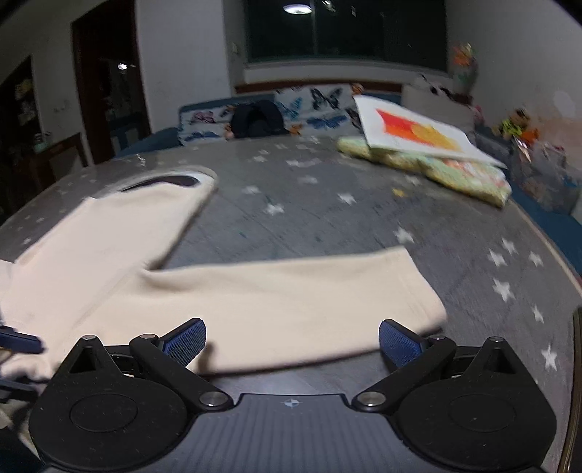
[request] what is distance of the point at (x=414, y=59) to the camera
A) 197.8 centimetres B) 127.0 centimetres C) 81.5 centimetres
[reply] A) 197.8 centimetres
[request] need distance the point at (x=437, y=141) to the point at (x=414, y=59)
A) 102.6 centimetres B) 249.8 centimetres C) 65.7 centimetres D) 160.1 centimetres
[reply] B) 249.8 centimetres
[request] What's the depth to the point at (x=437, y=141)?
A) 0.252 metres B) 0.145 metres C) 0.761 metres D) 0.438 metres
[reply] D) 0.438 metres
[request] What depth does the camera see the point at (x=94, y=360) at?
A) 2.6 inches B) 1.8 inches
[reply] A) 2.6 inches
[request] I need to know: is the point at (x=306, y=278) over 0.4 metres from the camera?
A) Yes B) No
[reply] B) No
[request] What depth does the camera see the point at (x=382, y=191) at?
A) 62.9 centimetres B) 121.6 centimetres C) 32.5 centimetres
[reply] C) 32.5 centimetres
